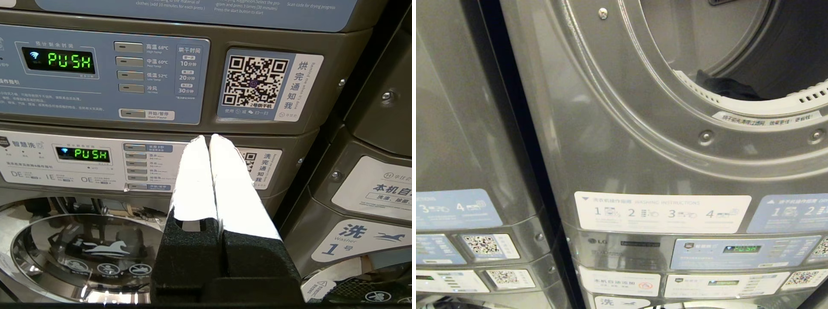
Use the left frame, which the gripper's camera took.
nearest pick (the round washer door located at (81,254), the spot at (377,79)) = the spot at (377,79)
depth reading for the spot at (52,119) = 0.324 m
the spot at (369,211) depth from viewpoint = 0.448 m
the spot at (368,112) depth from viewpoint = 0.357 m
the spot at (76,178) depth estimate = 0.399 m
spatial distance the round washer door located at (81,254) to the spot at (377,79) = 0.627 m
